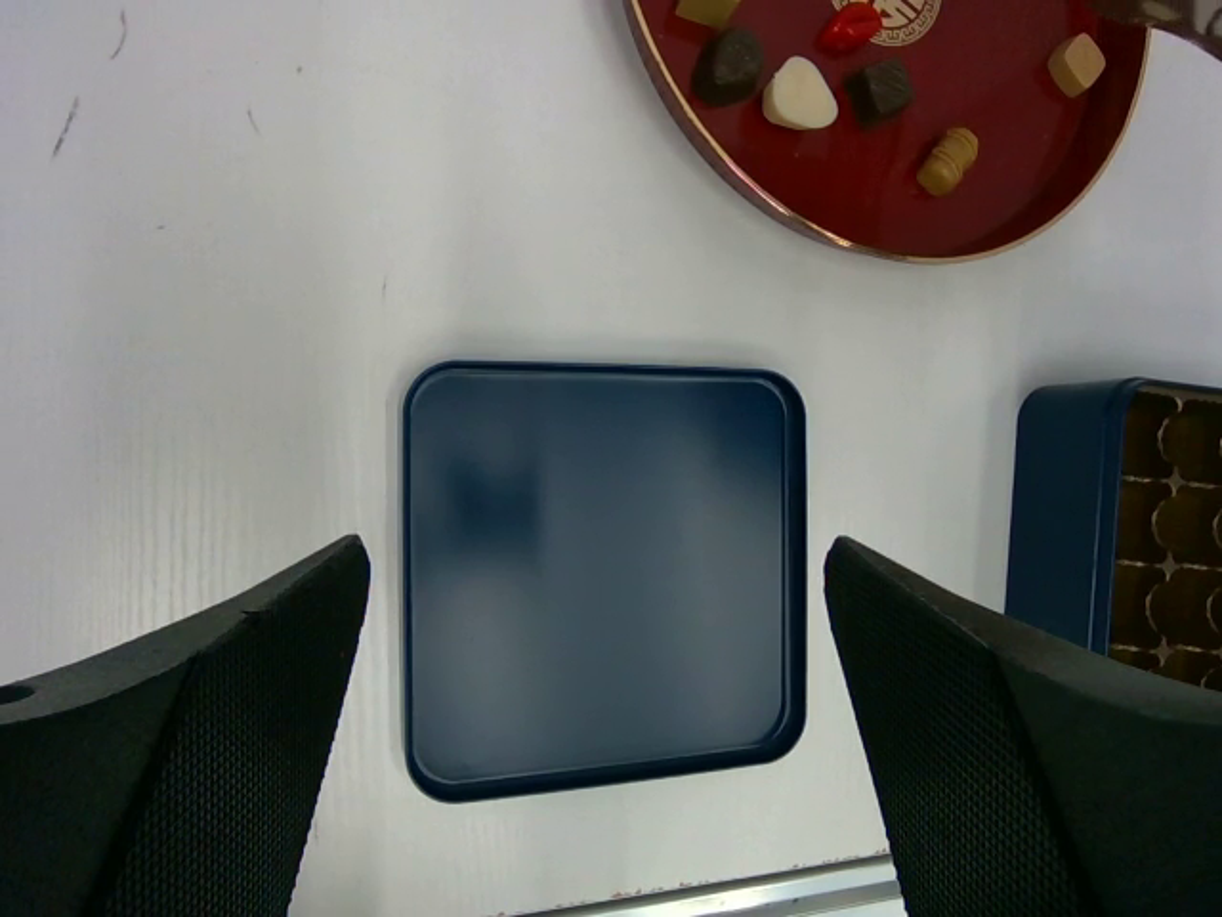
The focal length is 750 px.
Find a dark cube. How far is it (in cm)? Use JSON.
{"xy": [881, 90], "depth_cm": 35.6}
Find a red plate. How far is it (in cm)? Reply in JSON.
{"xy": [837, 182], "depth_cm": 36.7}
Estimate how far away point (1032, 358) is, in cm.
40.7
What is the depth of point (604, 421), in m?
0.336
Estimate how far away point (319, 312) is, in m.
0.302
